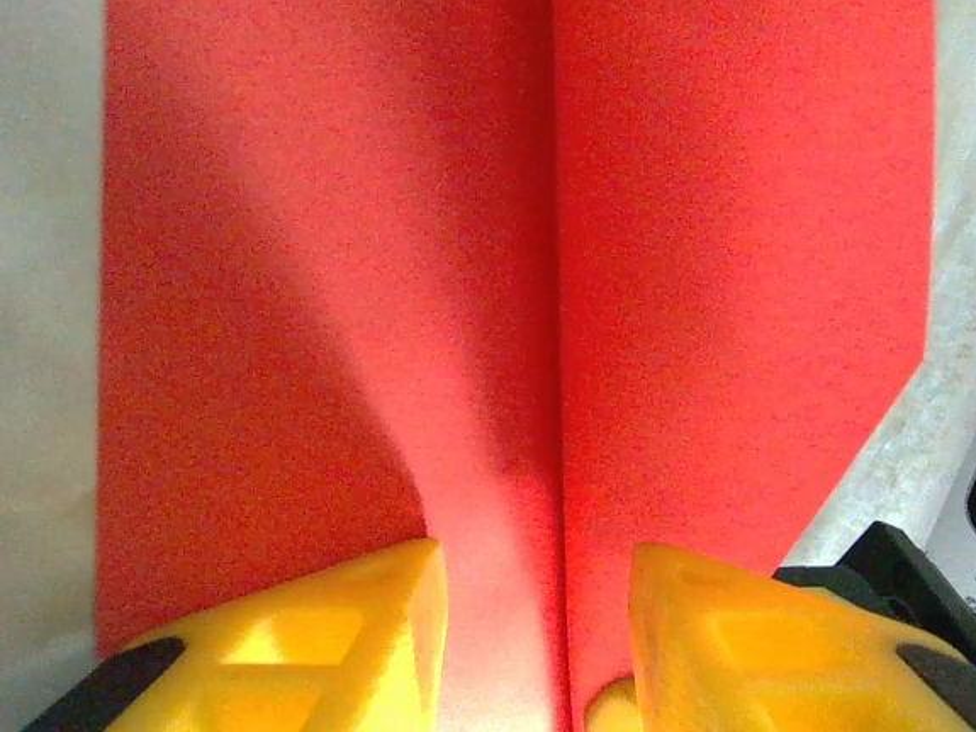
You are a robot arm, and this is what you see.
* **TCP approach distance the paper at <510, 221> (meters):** 0.012
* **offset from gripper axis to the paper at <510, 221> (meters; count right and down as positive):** (-0.004, -0.047)
